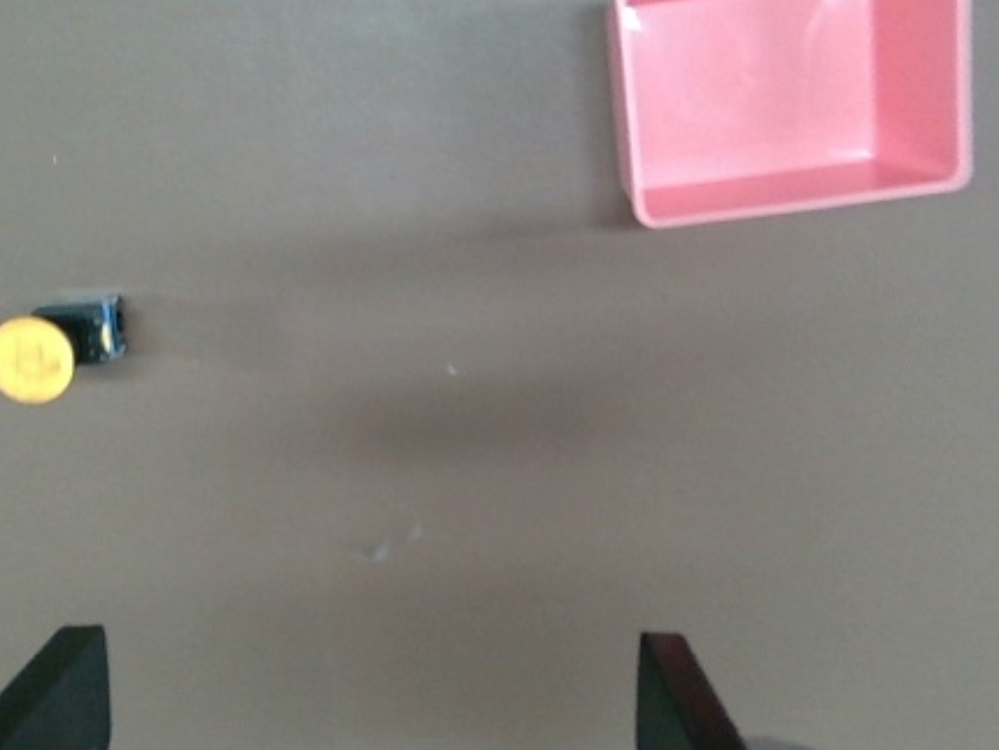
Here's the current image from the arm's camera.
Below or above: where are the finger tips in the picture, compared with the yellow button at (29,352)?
below
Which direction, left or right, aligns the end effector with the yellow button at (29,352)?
left
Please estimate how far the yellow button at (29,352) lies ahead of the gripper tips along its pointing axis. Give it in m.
0.238 m
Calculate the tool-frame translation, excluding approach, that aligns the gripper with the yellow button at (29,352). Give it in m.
left 0.169 m / up 0.021 m
